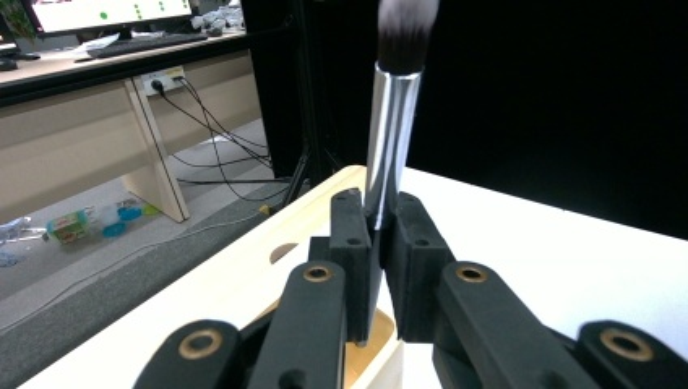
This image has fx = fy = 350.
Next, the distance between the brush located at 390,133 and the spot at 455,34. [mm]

Approximately 1038 mm

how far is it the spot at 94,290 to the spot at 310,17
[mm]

Approximately 1285 mm

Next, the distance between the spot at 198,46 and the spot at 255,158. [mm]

Approximately 1052 mm

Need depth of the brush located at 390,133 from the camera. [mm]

Approximately 77 mm

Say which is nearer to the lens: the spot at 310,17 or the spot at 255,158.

The spot at 310,17

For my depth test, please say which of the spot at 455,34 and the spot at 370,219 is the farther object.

The spot at 455,34

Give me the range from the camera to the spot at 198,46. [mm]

Approximately 981 mm

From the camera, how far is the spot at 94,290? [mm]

Approximately 1330 mm

